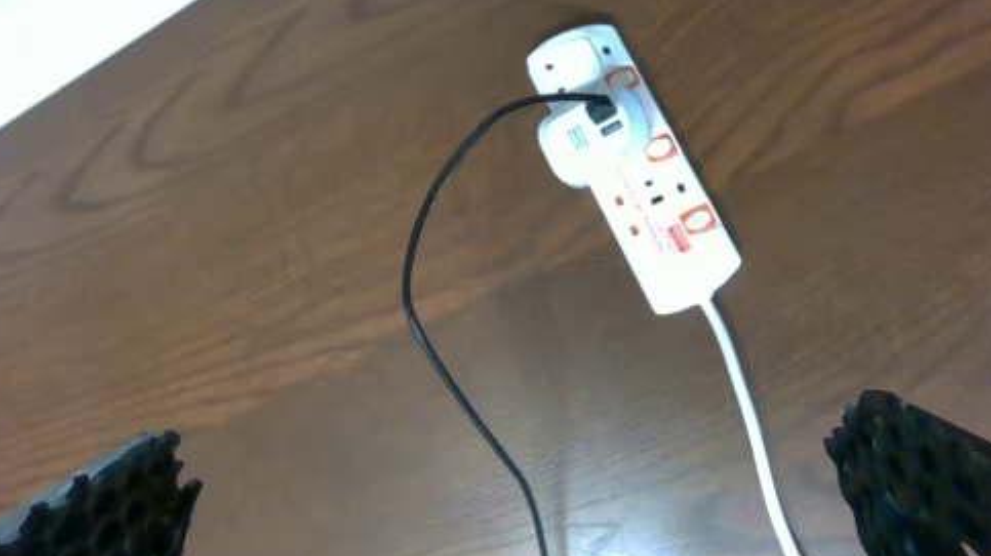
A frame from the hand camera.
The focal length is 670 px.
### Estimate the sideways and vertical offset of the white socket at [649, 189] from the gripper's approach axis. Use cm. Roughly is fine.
right by 11 and down by 9

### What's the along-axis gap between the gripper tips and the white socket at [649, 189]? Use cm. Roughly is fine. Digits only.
34

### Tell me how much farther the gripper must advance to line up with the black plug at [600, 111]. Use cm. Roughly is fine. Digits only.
34

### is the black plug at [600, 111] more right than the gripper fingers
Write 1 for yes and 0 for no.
1

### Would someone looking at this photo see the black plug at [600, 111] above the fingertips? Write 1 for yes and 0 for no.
1

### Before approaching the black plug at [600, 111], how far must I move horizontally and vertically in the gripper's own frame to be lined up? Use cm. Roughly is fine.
right by 7 and down by 4

